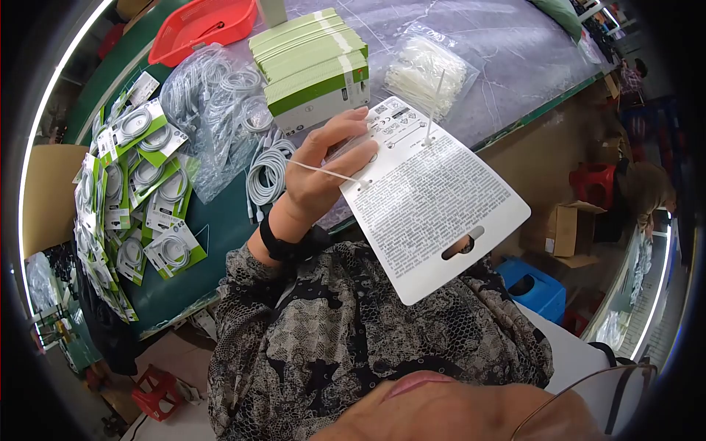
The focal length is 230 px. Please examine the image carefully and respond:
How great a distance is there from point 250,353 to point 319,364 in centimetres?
8.7

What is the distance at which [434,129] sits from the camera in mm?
170

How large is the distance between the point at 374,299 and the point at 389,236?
0.139 metres

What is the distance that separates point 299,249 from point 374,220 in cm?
25.9

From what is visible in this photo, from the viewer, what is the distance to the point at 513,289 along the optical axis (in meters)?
0.919

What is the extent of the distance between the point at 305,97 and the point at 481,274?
419 mm

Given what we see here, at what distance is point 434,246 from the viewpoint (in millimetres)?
131

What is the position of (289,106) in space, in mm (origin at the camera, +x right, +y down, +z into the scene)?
(-105, -186, 341)

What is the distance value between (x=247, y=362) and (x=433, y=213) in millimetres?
236

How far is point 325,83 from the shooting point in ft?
1.065

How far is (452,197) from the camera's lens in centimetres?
13.9

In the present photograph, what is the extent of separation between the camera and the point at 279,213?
0.273 m

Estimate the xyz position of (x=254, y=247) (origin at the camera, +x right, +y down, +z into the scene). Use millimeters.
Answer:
(-137, 44, 295)

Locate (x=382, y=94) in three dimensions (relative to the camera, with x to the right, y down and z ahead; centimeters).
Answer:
(6.3, -24.8, 41.2)

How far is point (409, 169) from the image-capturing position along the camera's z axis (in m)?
0.164

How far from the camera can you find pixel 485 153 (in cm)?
144.7

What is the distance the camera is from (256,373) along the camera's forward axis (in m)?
0.172

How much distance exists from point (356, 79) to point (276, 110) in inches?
5.86
